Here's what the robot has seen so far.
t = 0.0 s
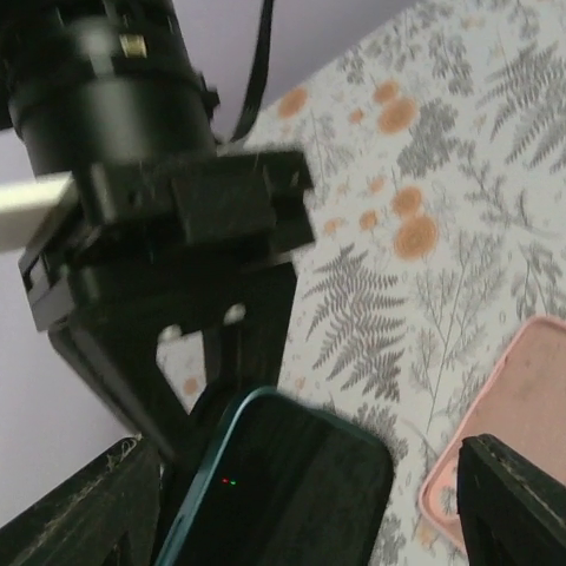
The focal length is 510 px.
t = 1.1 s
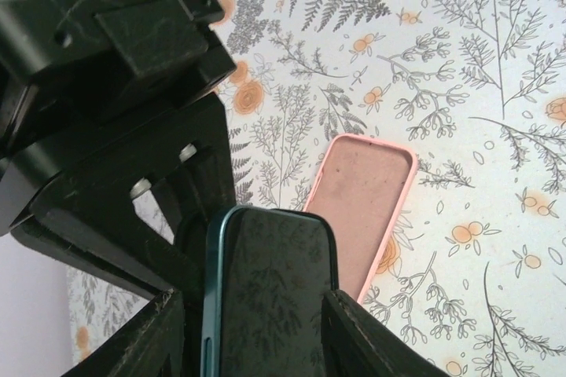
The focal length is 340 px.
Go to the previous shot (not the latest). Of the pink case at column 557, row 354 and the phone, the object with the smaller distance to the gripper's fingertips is the phone.
